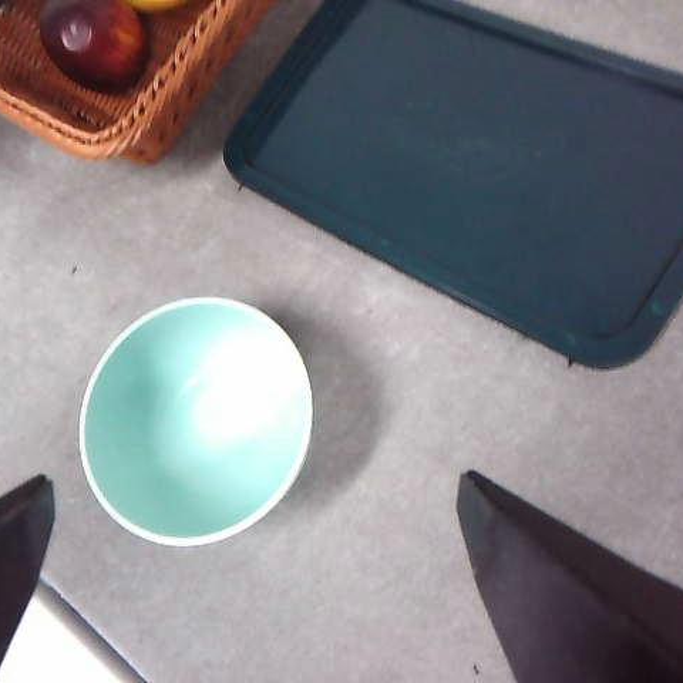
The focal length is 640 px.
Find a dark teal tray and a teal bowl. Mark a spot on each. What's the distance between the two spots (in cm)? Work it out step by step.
Dark teal tray: at (515, 162), depth ≈ 35.8 cm
Teal bowl: at (195, 413), depth ≈ 37.1 cm
Offset in the image plane ≈ 22.8 cm
Depth offset = 37.1 - 35.8 = 1.3 cm
Total distance = √(offset in the image plane² + depth offset²) = √(22.8² + 1.3²) = 22.8 cm
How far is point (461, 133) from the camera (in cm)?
37.3
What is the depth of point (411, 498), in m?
0.323
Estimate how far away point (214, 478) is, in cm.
34.7
